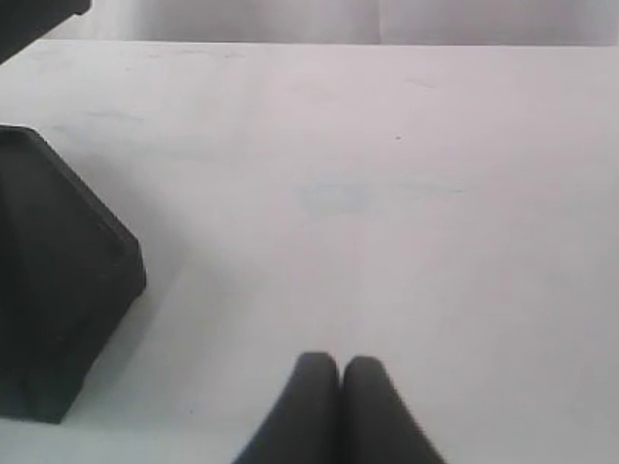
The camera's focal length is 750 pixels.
The distance between the camera and the surface at (537, 330) comes out to 35.9 centimeters.
The straight-line distance between the surface at (113, 301) and the surface at (537, 330) is 20.7 centimeters.
Between the surface at (463, 38) and the surface at (263, 236), the lens is nearest to the surface at (263, 236).
The surface at (422, 370) sits 34.3 centimeters from the camera.
From the viewpoint of this photo, the surface at (584, 448) is 30.2 centimeters away.
